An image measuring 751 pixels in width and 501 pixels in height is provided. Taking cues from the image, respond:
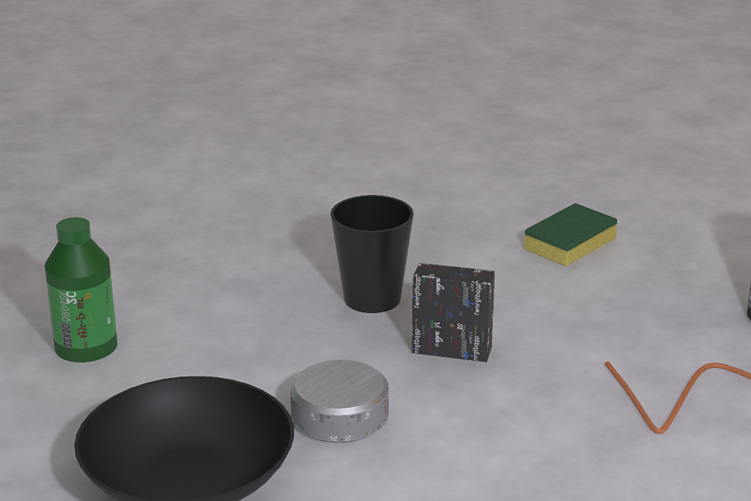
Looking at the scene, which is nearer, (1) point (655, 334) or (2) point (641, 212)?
(1) point (655, 334)

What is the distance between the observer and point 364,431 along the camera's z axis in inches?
50.44

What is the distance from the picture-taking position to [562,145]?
182.8cm

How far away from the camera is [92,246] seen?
136.9cm

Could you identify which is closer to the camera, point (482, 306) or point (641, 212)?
point (482, 306)

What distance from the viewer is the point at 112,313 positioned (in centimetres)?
140.1

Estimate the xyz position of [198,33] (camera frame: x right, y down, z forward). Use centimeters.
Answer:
(-25.6, -31.4, 218.3)

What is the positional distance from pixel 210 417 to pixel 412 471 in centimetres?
18.2

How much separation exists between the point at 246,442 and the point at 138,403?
0.328 ft

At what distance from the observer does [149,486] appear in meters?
1.224

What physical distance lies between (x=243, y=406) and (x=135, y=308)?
0.249 m

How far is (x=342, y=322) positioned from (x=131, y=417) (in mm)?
263

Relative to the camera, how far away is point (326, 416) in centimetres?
126.8

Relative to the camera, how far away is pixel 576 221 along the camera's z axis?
1596mm

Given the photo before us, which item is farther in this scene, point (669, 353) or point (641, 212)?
point (641, 212)

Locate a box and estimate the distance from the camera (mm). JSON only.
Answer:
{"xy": [452, 311], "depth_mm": 1379}

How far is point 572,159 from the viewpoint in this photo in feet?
5.886

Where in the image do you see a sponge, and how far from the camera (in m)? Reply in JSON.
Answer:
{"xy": [570, 234], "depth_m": 1.570}

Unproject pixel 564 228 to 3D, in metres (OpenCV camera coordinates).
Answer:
(0.198, -0.023, 1.581)
